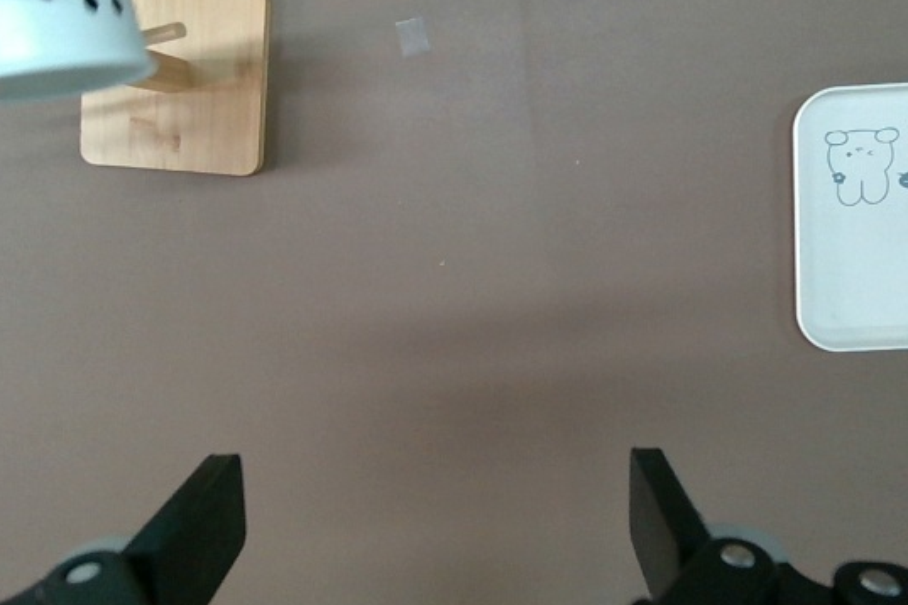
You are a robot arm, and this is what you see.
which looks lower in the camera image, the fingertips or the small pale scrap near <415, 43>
the fingertips
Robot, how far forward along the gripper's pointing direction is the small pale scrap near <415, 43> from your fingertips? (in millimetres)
407 mm
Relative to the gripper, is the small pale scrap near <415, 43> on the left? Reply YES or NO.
YES
